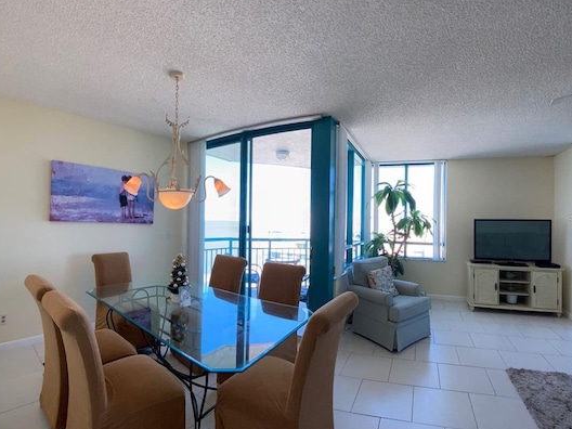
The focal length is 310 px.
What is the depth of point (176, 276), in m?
2.59
